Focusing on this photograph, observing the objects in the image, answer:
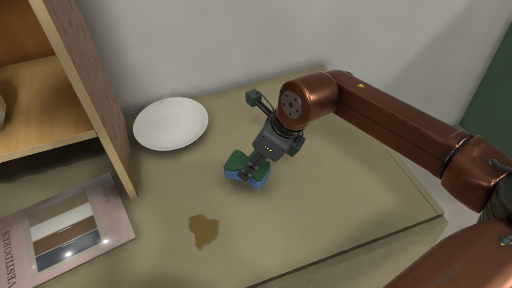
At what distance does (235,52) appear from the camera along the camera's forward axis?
1.03m

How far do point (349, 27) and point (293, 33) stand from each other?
18.4 centimetres

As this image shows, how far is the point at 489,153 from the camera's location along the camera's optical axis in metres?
0.48

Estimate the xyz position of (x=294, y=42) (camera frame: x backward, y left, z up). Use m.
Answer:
(-1.081, -0.111, 0.293)

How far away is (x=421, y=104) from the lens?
152.5 cm

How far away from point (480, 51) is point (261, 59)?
901 mm

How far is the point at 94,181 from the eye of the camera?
88.8cm

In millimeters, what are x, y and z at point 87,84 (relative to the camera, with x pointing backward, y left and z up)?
(-644, 290, 102)

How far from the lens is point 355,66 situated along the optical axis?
123.7 cm

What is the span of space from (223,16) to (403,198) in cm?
61.5

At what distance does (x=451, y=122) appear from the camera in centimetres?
171.1

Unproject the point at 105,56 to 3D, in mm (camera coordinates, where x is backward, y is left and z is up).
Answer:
(-912, 367, 213)

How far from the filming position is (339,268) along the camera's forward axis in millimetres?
765

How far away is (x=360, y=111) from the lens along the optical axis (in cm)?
59.9

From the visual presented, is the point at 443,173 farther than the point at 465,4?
No

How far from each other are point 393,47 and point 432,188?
2.031ft

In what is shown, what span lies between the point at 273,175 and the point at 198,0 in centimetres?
45.4

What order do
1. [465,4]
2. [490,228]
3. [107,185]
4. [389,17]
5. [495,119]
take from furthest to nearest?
[495,119], [465,4], [389,17], [107,185], [490,228]

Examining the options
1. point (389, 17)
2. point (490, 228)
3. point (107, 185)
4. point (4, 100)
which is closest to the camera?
point (490, 228)

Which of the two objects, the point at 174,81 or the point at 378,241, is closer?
the point at 378,241

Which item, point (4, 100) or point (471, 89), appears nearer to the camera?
point (4, 100)

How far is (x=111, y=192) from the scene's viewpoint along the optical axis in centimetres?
86.5

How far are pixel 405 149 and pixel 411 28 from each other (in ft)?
2.62
